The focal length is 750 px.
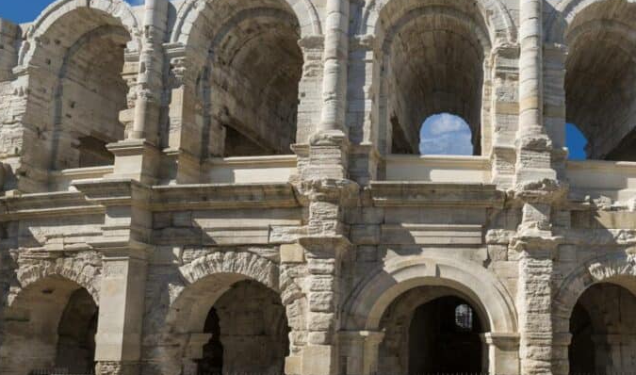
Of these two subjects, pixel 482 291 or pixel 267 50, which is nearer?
pixel 482 291

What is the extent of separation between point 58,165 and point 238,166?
4732 mm

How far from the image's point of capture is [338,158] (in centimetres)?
1439

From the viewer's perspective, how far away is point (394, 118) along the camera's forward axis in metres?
18.4

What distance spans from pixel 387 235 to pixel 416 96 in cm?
848

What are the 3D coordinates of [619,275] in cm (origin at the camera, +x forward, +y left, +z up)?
(1415, -593, -175)

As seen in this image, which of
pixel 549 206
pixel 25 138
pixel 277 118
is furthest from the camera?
pixel 277 118

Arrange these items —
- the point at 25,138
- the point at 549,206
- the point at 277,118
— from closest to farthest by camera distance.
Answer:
the point at 549,206
the point at 25,138
the point at 277,118

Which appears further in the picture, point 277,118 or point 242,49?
point 277,118

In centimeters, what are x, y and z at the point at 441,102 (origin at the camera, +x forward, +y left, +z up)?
(2328, -394, 271)

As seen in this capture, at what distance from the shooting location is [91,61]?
18.8 m

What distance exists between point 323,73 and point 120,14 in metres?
5.09

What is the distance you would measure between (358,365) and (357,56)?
608 centimetres

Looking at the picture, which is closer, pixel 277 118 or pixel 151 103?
pixel 151 103

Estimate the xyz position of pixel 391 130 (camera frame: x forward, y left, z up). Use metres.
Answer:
(18.18, -1.83, 1.41)

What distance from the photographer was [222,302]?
1811 centimetres

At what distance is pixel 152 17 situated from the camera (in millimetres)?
16309

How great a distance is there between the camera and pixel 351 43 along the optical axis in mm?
15311

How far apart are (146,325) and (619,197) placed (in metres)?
9.73

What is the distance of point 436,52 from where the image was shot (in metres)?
18.6

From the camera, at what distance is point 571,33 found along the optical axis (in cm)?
1578

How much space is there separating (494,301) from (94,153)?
1124 cm

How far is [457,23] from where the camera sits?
53.1ft
